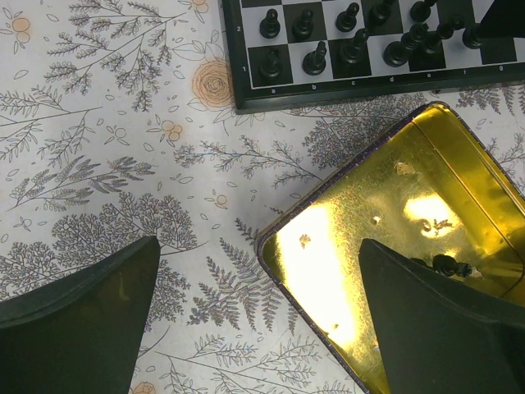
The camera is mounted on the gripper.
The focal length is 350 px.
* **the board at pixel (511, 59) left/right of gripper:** right
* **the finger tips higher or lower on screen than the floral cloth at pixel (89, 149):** lower
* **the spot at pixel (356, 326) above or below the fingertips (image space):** below
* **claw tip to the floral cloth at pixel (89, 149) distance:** 19 centimeters
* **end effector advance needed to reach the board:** 19 centimeters
